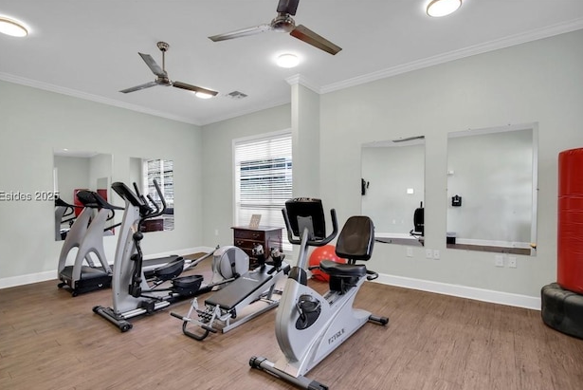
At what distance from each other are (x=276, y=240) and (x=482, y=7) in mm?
4074

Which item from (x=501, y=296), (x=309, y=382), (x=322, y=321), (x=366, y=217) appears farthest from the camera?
(x=501, y=296)

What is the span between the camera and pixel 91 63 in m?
3.68

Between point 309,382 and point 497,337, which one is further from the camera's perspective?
point 497,337

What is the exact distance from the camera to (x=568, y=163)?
8.59 feet

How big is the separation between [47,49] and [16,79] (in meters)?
1.28

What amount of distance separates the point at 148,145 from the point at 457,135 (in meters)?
5.38

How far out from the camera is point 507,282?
3244 mm

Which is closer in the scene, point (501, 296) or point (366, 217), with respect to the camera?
point (366, 217)

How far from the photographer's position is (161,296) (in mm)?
3287

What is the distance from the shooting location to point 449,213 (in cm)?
363

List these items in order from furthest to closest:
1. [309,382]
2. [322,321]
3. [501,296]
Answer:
[501,296]
[322,321]
[309,382]

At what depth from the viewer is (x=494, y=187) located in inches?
136

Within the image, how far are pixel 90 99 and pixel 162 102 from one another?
1130 millimetres

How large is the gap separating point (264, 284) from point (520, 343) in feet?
7.79

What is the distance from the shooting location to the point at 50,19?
2786mm

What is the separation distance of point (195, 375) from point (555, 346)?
2.91m

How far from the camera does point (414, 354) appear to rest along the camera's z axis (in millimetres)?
2253

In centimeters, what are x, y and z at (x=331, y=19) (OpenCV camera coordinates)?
(40, -179, 288)

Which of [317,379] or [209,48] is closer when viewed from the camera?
[317,379]

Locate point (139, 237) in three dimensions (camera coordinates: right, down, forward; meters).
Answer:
(-1.56, 0.44, 2.87)

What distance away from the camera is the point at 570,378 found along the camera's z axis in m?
1.94

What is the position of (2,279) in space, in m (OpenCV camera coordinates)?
(-4.07, 1.19, 3.90)
